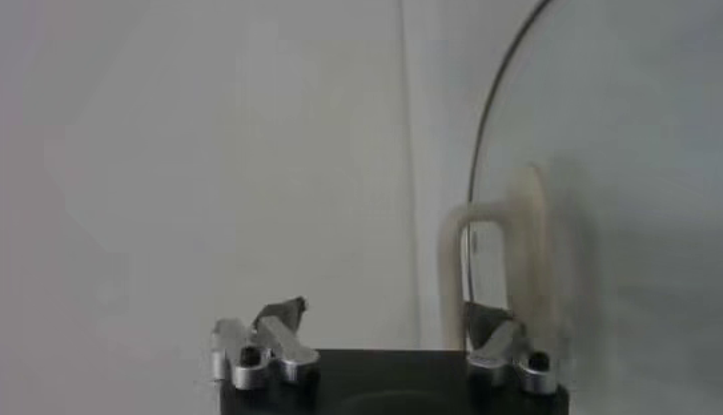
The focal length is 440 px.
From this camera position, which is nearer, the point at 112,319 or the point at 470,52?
the point at 470,52

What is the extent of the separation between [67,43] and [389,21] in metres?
0.39

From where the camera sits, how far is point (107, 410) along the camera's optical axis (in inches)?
20.63

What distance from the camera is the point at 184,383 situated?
52.7 centimetres

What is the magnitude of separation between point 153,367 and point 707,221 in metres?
0.56

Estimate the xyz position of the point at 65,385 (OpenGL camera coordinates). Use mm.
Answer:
(-353, -212, -522)

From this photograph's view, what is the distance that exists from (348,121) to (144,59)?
25.6cm

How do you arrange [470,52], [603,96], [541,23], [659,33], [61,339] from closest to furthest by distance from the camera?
[659,33] < [603,96] < [541,23] < [470,52] < [61,339]

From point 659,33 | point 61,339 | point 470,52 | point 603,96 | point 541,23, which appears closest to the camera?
point 659,33

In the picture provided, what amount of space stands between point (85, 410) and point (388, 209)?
435 millimetres

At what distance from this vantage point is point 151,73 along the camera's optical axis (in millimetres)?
526

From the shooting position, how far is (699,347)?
14.6 centimetres

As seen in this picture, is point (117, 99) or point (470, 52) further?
point (117, 99)

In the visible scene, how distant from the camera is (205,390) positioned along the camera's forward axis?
528 mm

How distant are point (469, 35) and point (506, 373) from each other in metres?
0.24

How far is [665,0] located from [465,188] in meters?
0.21

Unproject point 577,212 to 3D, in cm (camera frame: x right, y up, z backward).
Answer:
(10.6, -0.2, -21.4)

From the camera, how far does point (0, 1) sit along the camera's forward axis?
51.1 centimetres

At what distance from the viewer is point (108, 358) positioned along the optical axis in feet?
1.72

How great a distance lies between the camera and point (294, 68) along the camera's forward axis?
535 mm

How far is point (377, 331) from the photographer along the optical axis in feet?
1.75

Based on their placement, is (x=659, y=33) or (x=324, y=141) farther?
(x=324, y=141)

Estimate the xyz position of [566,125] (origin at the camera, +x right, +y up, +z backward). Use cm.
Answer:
(9.6, 3.8, -20.5)
